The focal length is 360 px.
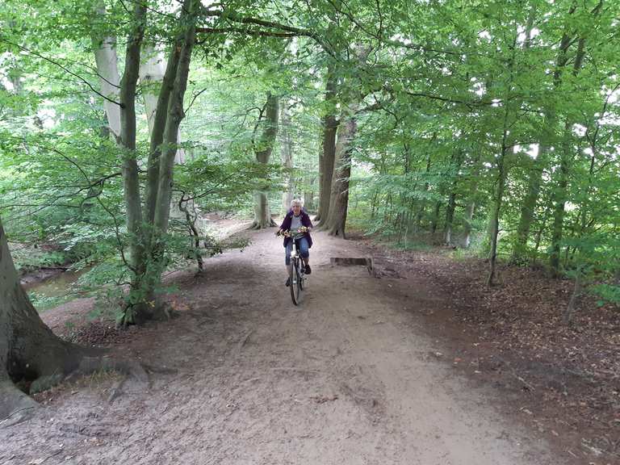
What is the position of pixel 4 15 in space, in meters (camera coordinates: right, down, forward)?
(-5.00, -3.55, 5.95)

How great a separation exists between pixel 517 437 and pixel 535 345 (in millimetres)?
2242

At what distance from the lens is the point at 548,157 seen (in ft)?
22.3

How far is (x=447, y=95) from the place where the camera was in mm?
6094

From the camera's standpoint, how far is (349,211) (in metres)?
22.8

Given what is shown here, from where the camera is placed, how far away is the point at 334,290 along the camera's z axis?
7652mm

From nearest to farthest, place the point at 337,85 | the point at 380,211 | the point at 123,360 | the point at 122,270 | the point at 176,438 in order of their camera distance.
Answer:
the point at 176,438
the point at 123,360
the point at 122,270
the point at 337,85
the point at 380,211

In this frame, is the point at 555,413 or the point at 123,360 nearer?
the point at 555,413

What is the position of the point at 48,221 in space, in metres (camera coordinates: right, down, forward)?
(-4.69, -0.20, 6.54)

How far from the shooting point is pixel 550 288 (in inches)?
277

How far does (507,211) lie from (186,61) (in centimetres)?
665

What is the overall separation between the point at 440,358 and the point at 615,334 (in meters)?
2.51

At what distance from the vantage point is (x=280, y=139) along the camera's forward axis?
18.0 meters

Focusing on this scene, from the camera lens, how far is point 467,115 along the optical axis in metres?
6.91

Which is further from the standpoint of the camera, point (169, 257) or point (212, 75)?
point (212, 75)

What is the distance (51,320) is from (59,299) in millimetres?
2597

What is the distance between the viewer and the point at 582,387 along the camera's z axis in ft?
13.0

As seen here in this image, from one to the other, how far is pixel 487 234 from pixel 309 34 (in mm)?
8476

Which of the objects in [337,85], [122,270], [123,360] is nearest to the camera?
[123,360]

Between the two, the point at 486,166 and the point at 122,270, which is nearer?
the point at 122,270

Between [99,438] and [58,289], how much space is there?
27.4ft

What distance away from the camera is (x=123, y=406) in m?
3.65

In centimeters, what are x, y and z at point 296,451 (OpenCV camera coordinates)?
(-11, 184, 306)
